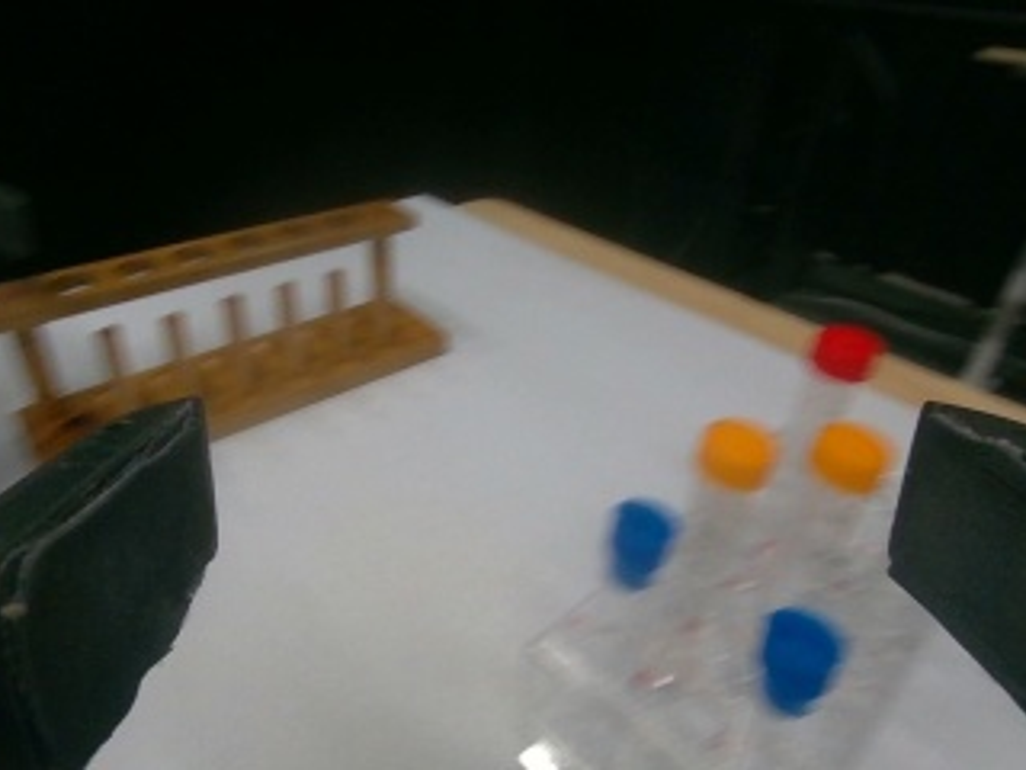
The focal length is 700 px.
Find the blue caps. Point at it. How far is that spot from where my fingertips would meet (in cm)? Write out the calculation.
Where the fingertips would meet: pixel (535, 425), depth ≈ 11.2 cm
Blue caps: pixel (639, 537), depth ≈ 16.9 cm
Forward = object depth - fingertip depth = 16.9 - 11.2 = 5.7 cm
Right of the fingertips ≈ 3.0 cm
Down from the fingertips ≈ 3.1 cm
Straight-line distance = sqrt(forward^2 + right^2 + down^2) = sqrt(5.7^2 + 3.0^2 + 3.1^2) = 7.1 cm
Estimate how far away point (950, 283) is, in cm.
200.4
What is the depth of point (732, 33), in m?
1.413
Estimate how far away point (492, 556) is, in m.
0.316
